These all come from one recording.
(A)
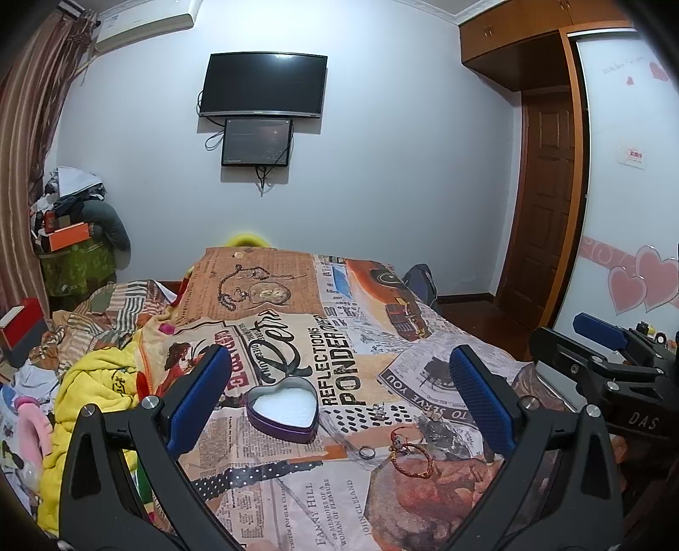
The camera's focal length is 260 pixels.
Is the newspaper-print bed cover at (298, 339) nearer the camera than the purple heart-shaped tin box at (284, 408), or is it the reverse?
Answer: The purple heart-shaped tin box
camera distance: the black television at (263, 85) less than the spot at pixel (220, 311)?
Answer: No
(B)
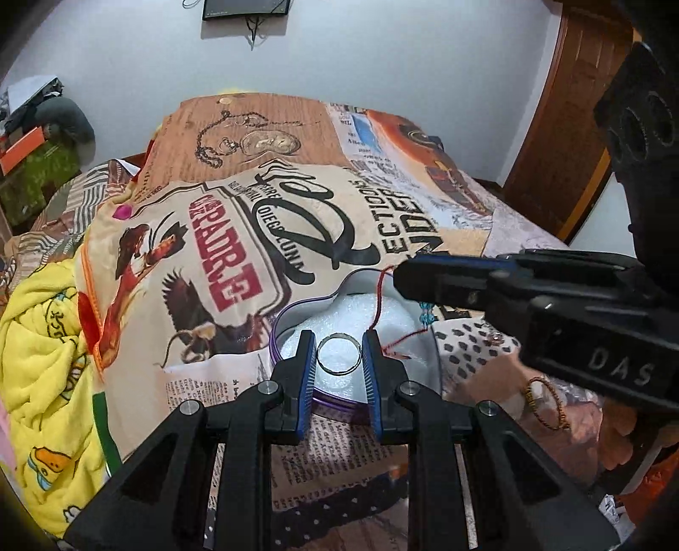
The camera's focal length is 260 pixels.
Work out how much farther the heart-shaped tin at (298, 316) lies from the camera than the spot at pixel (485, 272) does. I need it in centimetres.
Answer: 6.3 centimetres
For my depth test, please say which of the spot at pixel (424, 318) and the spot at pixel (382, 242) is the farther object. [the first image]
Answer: The spot at pixel (382, 242)
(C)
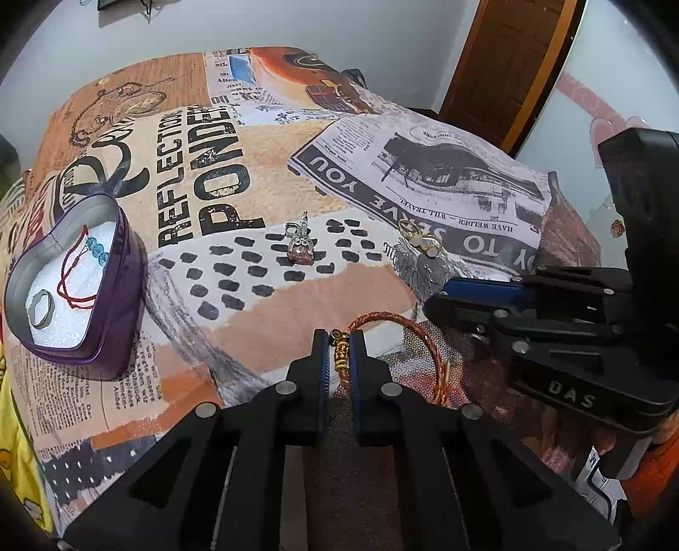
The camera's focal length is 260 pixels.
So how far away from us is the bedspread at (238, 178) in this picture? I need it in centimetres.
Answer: 16.7 centimetres
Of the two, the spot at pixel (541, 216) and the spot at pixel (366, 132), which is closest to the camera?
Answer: The spot at pixel (541, 216)
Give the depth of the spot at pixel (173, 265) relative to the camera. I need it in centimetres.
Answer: 12.3 centimetres
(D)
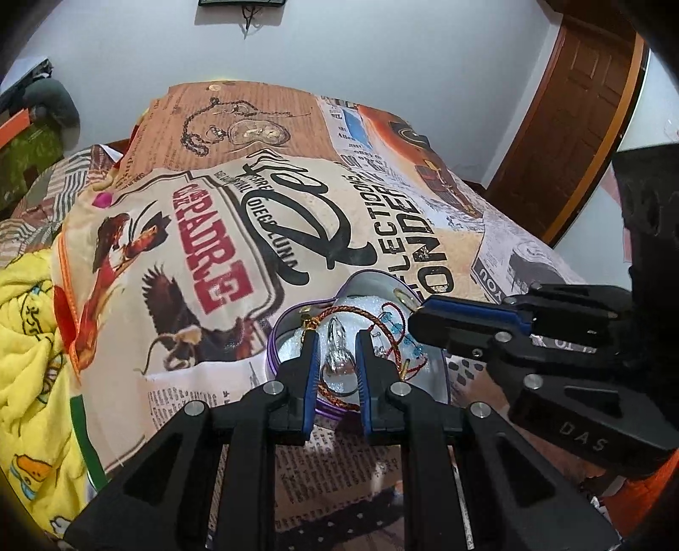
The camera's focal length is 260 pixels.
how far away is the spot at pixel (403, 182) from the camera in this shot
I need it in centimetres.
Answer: 46.1 centimetres
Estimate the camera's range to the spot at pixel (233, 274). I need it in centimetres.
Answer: 16.7 centimetres
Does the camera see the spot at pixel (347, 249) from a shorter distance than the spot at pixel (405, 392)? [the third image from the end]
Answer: No
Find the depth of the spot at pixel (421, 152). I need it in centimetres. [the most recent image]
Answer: 61.6 centimetres
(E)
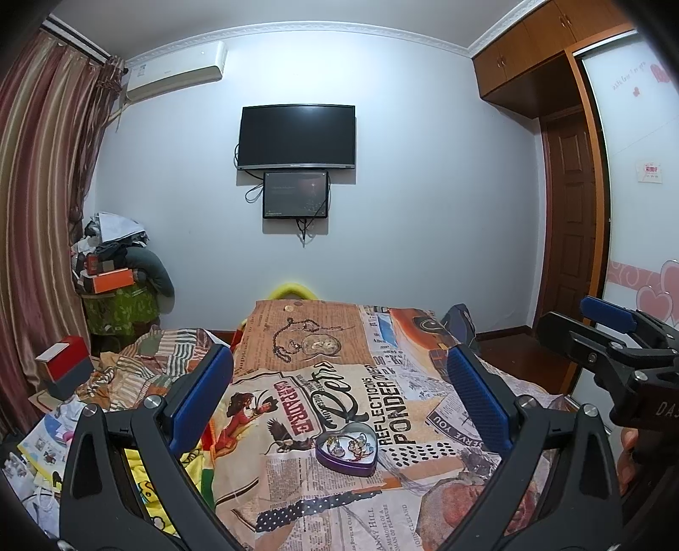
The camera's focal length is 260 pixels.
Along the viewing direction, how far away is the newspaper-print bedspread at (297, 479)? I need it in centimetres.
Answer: 29.8 centimetres
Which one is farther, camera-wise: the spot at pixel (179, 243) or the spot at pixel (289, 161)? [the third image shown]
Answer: The spot at pixel (289, 161)
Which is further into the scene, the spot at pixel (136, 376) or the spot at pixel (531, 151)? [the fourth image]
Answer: The spot at pixel (531, 151)
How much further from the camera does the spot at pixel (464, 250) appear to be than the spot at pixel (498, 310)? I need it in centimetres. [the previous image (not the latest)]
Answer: 15.9 centimetres
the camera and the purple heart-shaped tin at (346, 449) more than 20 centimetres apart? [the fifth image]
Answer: Yes
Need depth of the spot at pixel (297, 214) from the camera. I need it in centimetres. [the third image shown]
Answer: 17.1 centimetres
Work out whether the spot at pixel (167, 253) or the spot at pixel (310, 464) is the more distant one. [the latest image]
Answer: The spot at pixel (167, 253)
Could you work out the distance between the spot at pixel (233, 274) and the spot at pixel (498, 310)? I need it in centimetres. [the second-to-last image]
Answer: 16.0 centimetres
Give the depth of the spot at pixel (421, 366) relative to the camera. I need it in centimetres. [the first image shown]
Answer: 46.0 centimetres
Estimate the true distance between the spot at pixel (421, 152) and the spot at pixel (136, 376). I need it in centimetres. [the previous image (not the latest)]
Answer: 72.0 centimetres
